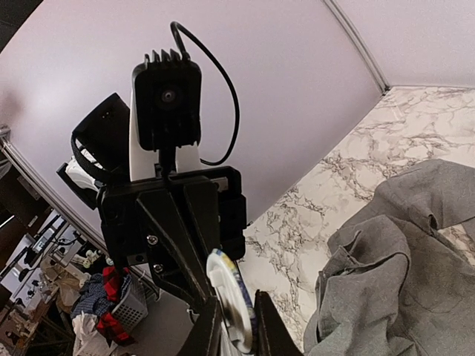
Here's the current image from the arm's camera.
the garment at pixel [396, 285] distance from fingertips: 0.193m
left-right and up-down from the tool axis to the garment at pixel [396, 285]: 0.156m right, 0.091m down
